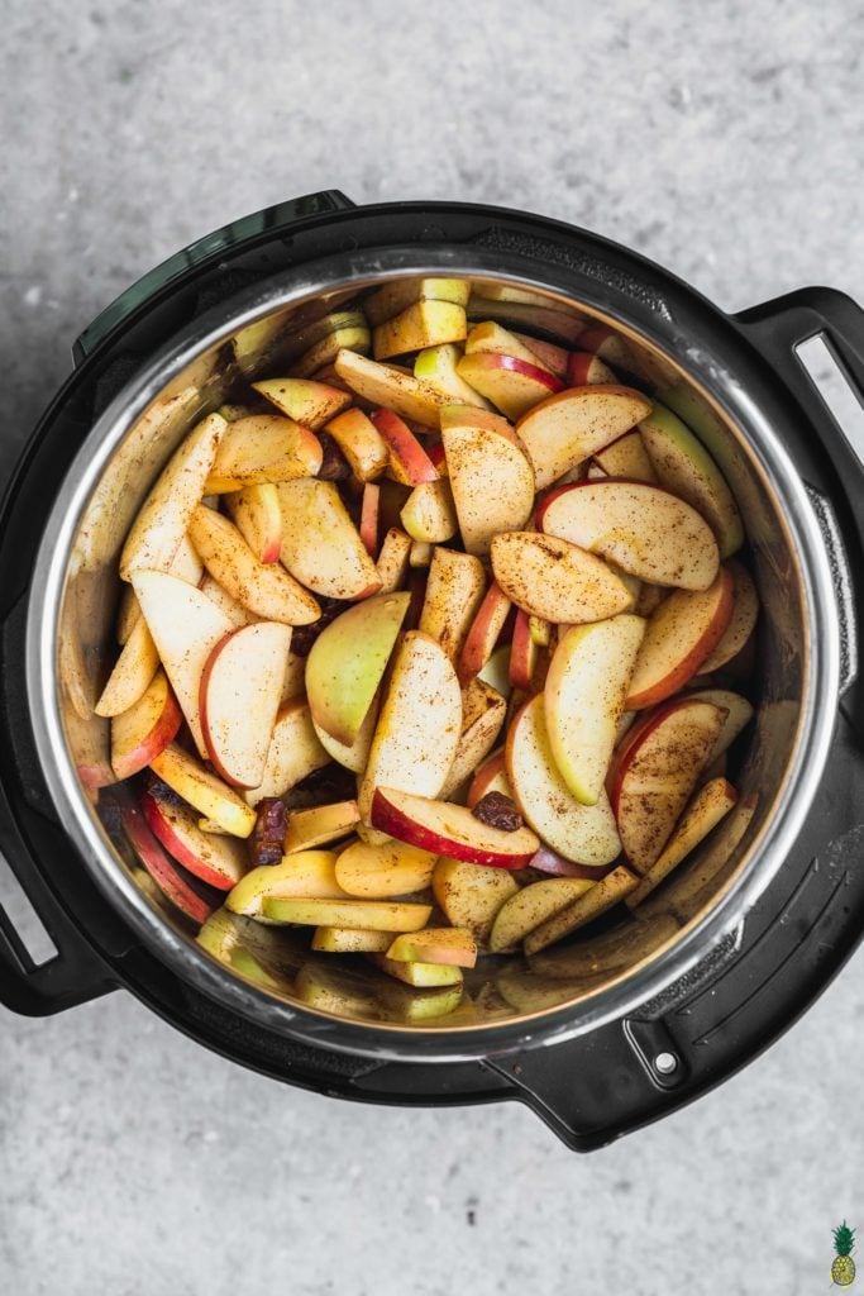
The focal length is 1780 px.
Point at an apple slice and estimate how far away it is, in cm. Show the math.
Position in the image: (415, 723)
Opposite edges: (373, 827), (433, 641)
Apparent size = √((433 - 373)² + (827 - 641)²) = 195 px
Physical size ≈ 6.1 cm
Distance from the camera = focal length × physical size / apparent size = 1780 × 6.1 / 195 = 55.7 cm
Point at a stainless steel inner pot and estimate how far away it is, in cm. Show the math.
Position in the image: (493, 985)
Opposite edges: (53, 505), (778, 856)
Apparent size = √((778 - 53)² + (856 - 505)²) = 805 px
Physical size ≈ 23.4 cm
Distance from the camera = focal length × physical size / apparent size = 1780 × 23.4 / 805 = 51.7 cm
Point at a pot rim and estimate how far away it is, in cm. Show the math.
Position in the image: (758, 851)
Opposite edges: (104, 417), (758, 896)
Apparent size = √((758 - 104)² + (896 - 417)²) = 811 px
Physical size ≈ 23.2 cm
Distance from the camera = focal length × physical size / apparent size = 1780 × 23.2 / 811 = 50.9 cm
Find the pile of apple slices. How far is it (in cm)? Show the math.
Position in the image: (433, 637)
Opposite edges: (299, 989), (583, 320)
Apparent size = √((583 - 299)² + (989 - 320)²) = 727 px
Physical size ≈ 22.8 cm
Distance from the camera = focal length × physical size / apparent size = 1780 × 22.8 / 727 = 55.8 cm
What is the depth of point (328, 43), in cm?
61.7
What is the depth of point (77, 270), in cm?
60.9
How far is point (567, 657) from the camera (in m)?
0.56
